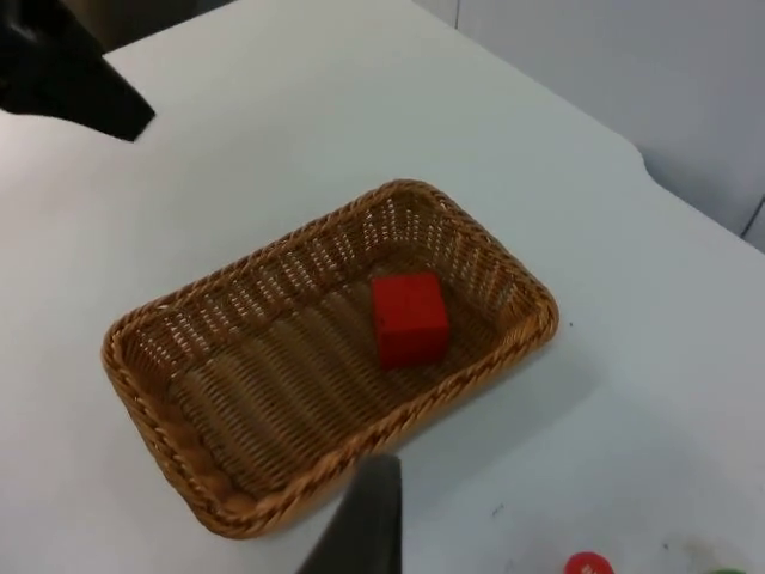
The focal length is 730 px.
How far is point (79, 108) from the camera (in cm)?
35.4
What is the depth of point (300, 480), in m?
0.464
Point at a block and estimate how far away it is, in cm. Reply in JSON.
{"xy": [408, 301], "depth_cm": 53.1}
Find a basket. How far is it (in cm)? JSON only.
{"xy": [256, 394], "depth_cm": 54.8}
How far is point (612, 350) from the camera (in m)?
0.589
